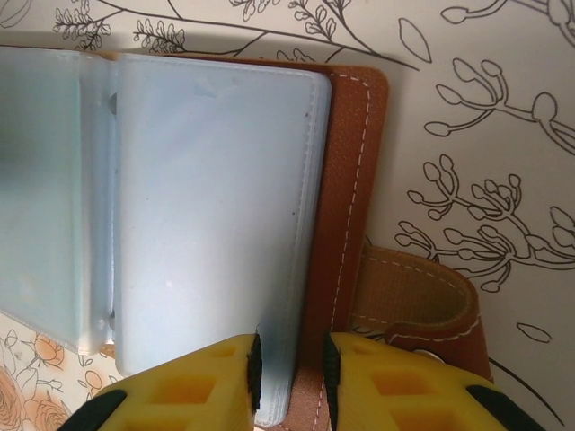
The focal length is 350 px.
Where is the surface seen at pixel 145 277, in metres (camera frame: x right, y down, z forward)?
(-0.043, 0.019, 0.104)

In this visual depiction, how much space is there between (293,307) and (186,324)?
35 millimetres

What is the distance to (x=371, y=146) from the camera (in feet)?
0.260

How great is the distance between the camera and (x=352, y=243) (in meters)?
0.084

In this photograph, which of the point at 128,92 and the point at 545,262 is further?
the point at 128,92

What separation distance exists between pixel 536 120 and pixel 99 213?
117mm

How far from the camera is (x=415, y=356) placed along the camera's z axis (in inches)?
2.92

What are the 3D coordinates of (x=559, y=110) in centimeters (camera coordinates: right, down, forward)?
(5.3, -2.1, 6.8)

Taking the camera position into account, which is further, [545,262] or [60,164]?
[60,164]

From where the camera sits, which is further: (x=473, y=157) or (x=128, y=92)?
(x=128, y=92)

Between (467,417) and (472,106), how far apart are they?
0.194 feet

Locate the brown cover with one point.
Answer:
(352, 179)

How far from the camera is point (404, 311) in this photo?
8.5 cm

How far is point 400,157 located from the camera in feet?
0.266

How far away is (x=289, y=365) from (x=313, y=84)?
0.071 metres

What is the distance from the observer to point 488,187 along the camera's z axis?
2.96 inches

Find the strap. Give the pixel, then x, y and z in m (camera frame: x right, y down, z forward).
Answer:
(413, 301), at (0.030, 0.021, 0.084)

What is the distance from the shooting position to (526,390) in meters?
0.079

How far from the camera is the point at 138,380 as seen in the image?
6.5 cm
